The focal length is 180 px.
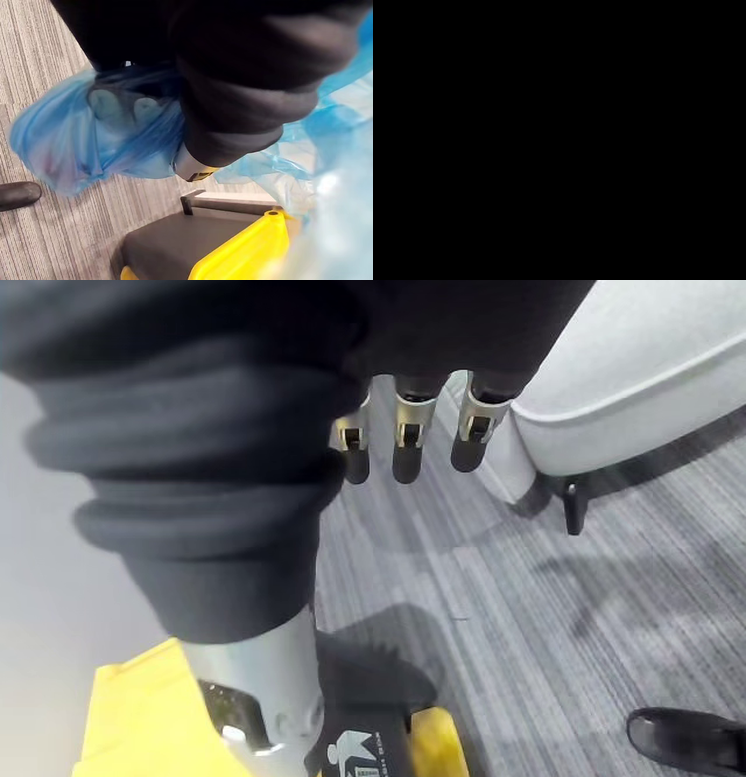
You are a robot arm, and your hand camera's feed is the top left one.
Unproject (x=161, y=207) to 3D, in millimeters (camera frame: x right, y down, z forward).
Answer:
(-116, 241, 683)

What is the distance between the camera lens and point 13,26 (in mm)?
489

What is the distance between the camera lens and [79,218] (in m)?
0.534

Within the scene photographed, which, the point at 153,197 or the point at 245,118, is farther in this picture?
the point at 153,197

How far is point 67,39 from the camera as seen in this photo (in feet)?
1.840

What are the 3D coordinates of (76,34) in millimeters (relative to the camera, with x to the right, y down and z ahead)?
(-55, -53, 84)

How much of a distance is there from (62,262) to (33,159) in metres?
0.541

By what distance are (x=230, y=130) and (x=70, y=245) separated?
2.130ft

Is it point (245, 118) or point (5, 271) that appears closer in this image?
point (245, 118)

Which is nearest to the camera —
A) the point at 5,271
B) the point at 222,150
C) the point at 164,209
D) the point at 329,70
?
the point at 329,70

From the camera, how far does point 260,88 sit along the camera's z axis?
0.057 metres

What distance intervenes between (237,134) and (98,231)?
63.7 centimetres

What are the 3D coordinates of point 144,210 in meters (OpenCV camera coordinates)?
(-0.171, 0.237, 0.644)

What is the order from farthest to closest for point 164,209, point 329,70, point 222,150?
1. point 164,209
2. point 222,150
3. point 329,70

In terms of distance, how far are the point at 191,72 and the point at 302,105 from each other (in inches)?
1.66

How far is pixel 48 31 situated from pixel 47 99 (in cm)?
61.7

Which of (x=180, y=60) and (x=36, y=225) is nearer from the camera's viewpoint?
(x=180, y=60)

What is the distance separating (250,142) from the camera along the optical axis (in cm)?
8.0

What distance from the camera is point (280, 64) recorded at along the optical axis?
48 mm

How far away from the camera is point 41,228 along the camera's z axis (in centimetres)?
48.3

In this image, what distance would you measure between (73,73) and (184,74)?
648 mm

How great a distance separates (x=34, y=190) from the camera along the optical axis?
45.6 centimetres

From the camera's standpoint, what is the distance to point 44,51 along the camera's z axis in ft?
1.722
